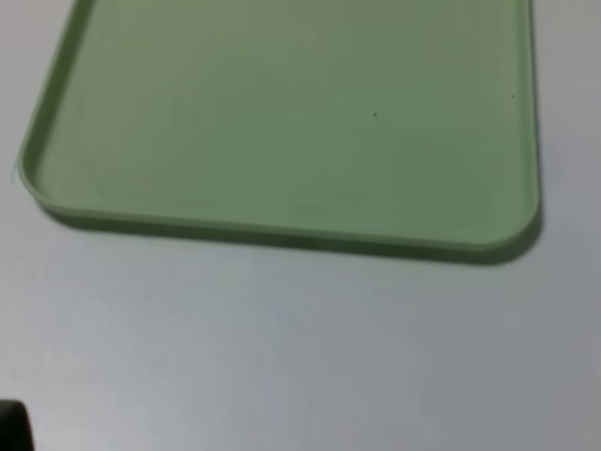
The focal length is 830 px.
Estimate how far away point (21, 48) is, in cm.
49.2
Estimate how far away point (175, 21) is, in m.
0.502
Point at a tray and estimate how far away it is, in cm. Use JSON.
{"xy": [286, 78], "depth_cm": 48.0}
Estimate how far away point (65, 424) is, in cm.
37.2
